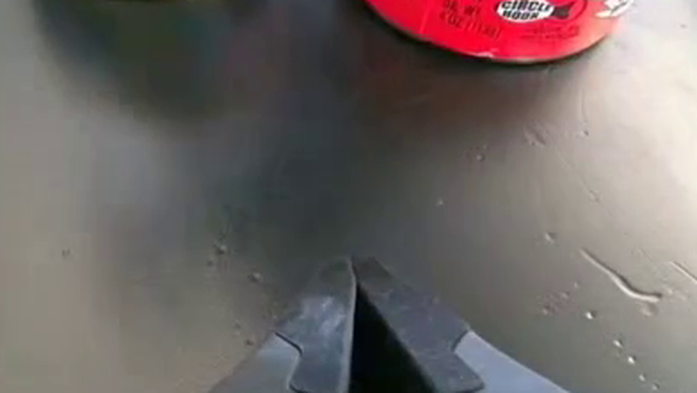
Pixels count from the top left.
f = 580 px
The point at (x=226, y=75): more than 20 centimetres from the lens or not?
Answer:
nope
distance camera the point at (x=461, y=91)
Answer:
~13.0 centimetres
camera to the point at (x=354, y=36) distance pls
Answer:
~13.5 centimetres
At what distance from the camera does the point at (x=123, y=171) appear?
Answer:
~10.9 centimetres
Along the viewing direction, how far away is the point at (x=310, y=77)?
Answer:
~12.6 centimetres
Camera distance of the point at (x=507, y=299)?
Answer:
~10.5 centimetres
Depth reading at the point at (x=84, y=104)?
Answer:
~11.9 centimetres
